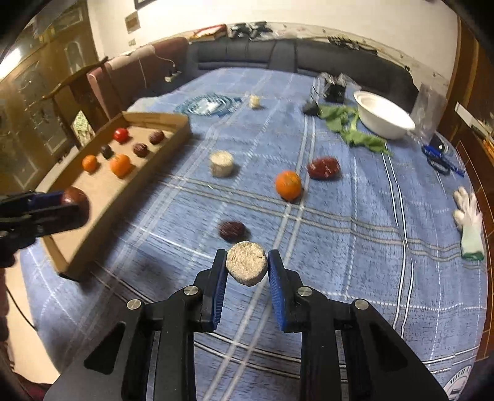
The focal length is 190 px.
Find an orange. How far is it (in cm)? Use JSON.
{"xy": [287, 183], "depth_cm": 20.0}
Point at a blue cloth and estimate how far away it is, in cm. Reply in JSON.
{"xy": [374, 234], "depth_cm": 18.0}
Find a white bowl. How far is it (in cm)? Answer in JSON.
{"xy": [393, 116], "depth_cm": 29.7}
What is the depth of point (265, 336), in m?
0.133
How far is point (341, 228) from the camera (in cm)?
18.8
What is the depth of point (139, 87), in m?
1.126
